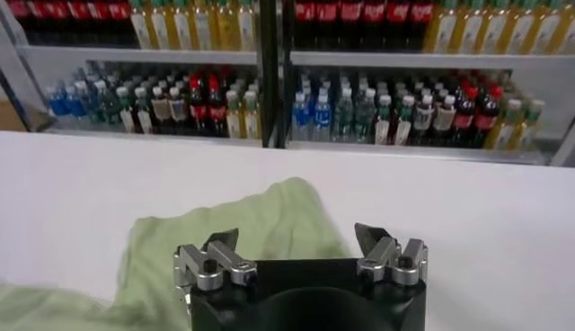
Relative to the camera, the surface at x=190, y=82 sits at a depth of 108.8 centimetres.
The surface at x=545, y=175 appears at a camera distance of 31.5 centimetres.
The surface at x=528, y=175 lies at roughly 31.5 centimetres from the camera.
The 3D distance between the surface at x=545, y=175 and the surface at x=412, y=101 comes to 74.4 centimetres.
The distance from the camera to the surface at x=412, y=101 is 100.5 centimetres.
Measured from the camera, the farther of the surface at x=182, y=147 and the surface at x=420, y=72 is the surface at x=420, y=72.
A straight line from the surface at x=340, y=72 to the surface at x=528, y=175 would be 93.3 centimetres long.
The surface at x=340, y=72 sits 116.3 centimetres from the camera.
